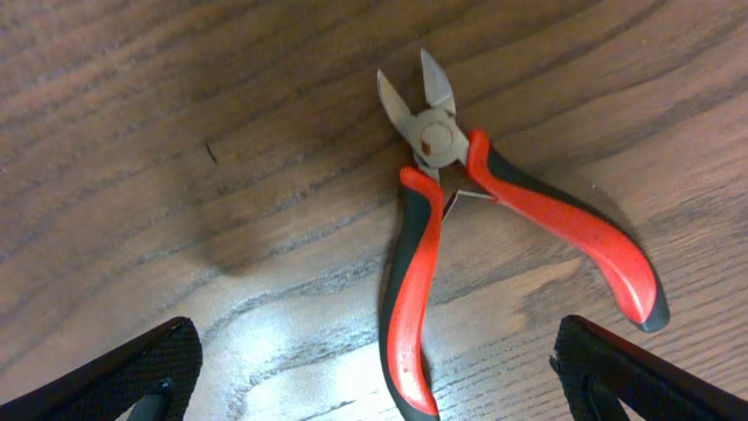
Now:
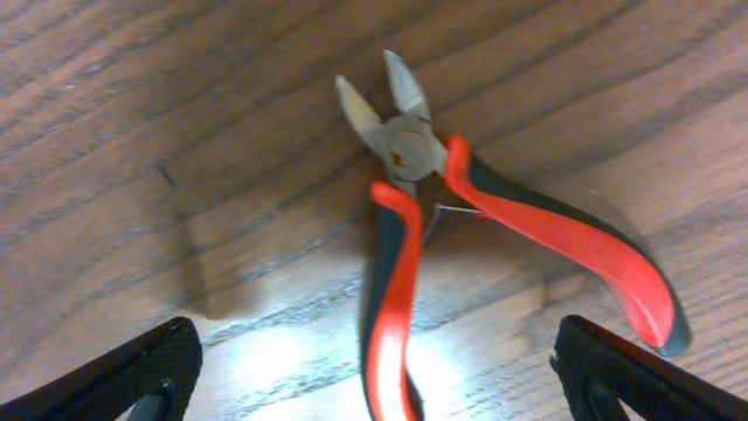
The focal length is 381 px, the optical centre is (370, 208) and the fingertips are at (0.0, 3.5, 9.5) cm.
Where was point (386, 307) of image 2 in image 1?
[406, 286]
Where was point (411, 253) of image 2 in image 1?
[432, 234]
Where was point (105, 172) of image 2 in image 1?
[155, 147]
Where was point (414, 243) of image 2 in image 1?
[435, 225]
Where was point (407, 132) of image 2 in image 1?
[435, 124]
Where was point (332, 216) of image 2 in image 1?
[361, 197]
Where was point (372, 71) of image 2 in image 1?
[405, 68]
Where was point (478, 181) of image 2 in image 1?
[495, 171]
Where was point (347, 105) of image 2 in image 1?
[384, 97]
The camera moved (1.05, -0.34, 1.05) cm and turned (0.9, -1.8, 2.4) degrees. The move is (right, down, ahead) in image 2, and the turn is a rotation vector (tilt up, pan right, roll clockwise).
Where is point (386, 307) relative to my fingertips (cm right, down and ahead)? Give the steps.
In image 1: (406, 286)
Lens distortion: small
With the camera's turn undone = (406, 286) rotated by (-0.9, 1.8, -2.4) degrees = (422, 291)
Disparity in x = 422 - 386 = 36 px
Pixels from centre = 422 - 370 = 52 px
Depth = (focal length * move right - pixels from centre * move ahead) / disparity = (381 * 1.05 - 52 * 1.05) / 36 = (400.05 - 54.6) / 36 = 345.45 / 36 = 9.6 cm
Right of the camera = (x - centre x) * depth / focal length = (386 - 370) * 9.6 / 381 = 0.4 cm
Down from the camera = (y - centre y) * depth / focal length = (307 - 208) * 9.6 / 381 = 2.5 cm
From the fingertips = (right, down, depth) - fingertips = (0.4, 2.5, 9.6) - (0.0, 3.5, 9.5) = (0.4, -1.0, 0.1) cm
Between the fingers? maybe
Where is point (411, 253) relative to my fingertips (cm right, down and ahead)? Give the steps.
In image 1: (432, 234)
Lens distortion: small
With the camera's turn undone = (432, 234) rotated by (-0.9, 1.8, -2.4) degrees = (446, 237)
Disparity in x = 446 - 411 = 35 px
Pixels from centre = 446 - 370 = 76 px
Depth = (focal length * move right - pixels from centre * move ahead) / disparity = (381 * 1.05 - 76 * 1.05) / 35 = (400.05 - 79.8) / 35 = 320.25 / 35 = 9.2 cm
Right of the camera = (x - centre x) * depth / focal length = (411 - 370) * 9.2 / 381 = 1.0 cm
Down from the camera = (y - centre y) * depth / focal length = (253 - 208) * 9.2 / 381 = 1.1 cm
From the fingertips = (right, down, depth) - fingertips = (1.0, 1.1, 9.2) - (0.0, 3.5, 9.5) = (1.0, -2.4, -0.3) cm
Between the fingers? no
